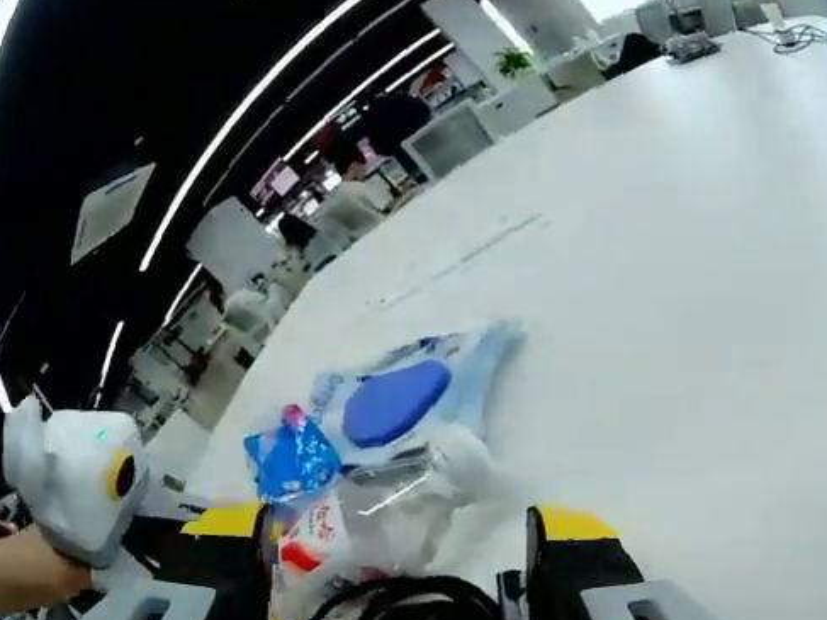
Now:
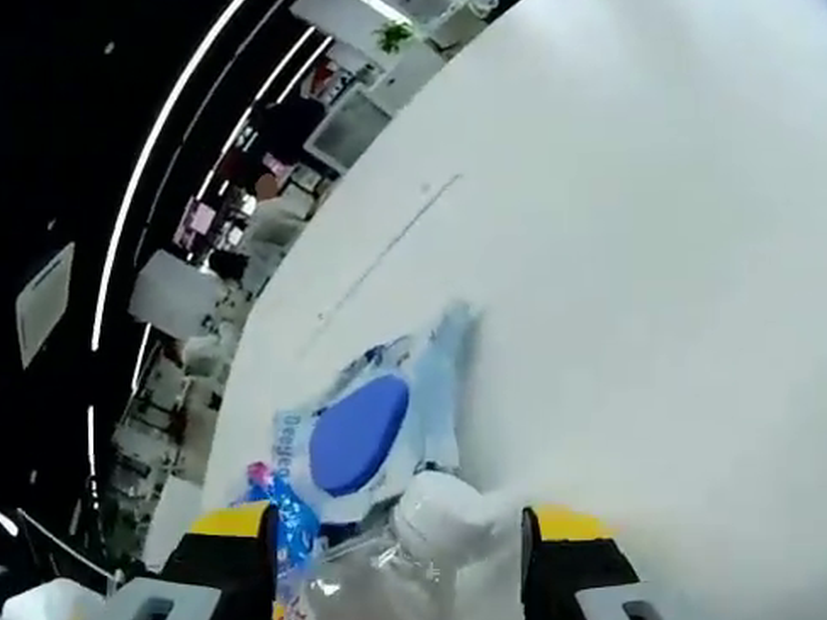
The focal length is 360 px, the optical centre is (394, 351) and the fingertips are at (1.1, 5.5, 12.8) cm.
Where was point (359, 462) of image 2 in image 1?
[389, 424]
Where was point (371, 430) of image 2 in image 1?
[408, 401]
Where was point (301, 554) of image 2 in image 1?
[315, 485]
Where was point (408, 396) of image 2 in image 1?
[448, 381]
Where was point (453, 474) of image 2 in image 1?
[479, 439]
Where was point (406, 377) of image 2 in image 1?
[451, 366]
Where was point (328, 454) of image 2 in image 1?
[362, 413]
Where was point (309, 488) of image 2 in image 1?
[338, 436]
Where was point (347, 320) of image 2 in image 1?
[402, 312]
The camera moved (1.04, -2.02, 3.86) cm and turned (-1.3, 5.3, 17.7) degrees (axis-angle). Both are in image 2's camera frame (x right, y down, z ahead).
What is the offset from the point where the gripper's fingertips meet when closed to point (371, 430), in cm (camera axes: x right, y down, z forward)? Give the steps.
In image 1: (408, 401)
Lens distortion: small
Corrected for the turn = (408, 401) rotated by (1.3, -5.3, -17.7) degrees = (388, 391)
Disparity in y = 391 - 430 = -39 px
Pixels from centre = 391 - 351 = 40 px
Depth = (focal length * move down - pixels from centre * move ahead) / disparity = (360 * (-2.02) - 40 * 3.86) / (-39) = (-727.2 - 154.4) / (-39) = -881.6 / (-39) = 22.6 cm
Right of the camera: about -1.5 cm
Down from the camera: about 5.1 cm
Offset = (right, down, depth) - fingertips = (-1.5, 5.1, 22.6) - (1.1, 5.5, 12.8) = (-2.6, -0.4, 9.8) cm
Would closing now pinch that exact spot? no
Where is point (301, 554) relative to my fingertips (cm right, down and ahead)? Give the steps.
In image 1: (315, 485)
Lens distortion: too large to triangulate
Depth: about 19.8 cm
Right of the camera: about -5.9 cm
Down from the camera: about 13.0 cm
Offset = (right, down, depth) - fingertips = (-5.9, 13.0, 19.8) - (1.1, 5.5, 12.8) = (-7.0, 7.5, 7.0) cm
Would closing now pinch that exact spot? no
